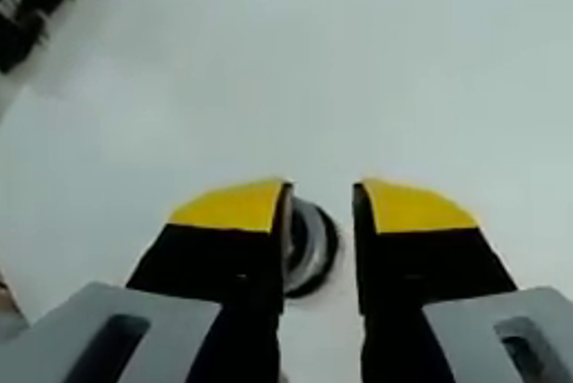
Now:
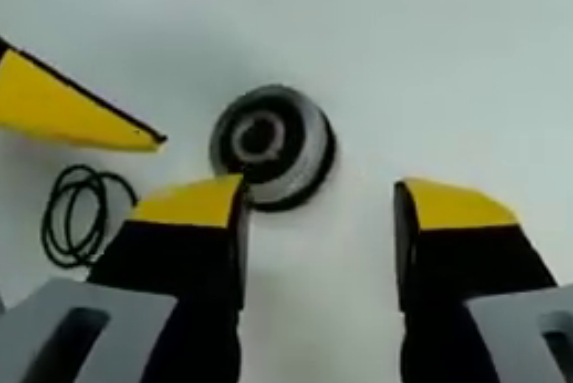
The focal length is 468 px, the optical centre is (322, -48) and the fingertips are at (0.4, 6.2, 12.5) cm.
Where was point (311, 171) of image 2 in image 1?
[318, 260]
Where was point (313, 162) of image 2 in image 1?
[317, 252]
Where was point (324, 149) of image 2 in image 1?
[326, 239]
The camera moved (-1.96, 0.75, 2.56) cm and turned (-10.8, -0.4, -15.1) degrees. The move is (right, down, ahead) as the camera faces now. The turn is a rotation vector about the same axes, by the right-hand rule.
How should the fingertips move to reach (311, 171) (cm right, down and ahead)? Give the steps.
Match in image 1: (318, 260)
Lens distortion: too large to triangulate
Depth ≈ 13.4 cm
Right of the camera ≈ -0.3 cm
Down from the camera ≈ 6.8 cm
Offset = (right, down, depth) - fingertips = (-0.3, 6.8, 13.4) - (0.4, 6.2, 12.5) = (-0.7, 0.6, 0.9) cm
Between the fingers? maybe
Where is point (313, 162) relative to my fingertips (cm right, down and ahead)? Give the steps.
Match in image 1: (317, 252)
Lens distortion: too large to triangulate
Depth ≈ 13.3 cm
Right of the camera ≈ -0.3 cm
Down from the camera ≈ 6.4 cm
Offset = (right, down, depth) - fingertips = (-0.3, 6.4, 13.3) - (0.4, 6.2, 12.5) = (-0.7, 0.2, 0.8) cm
Between the fingers? maybe
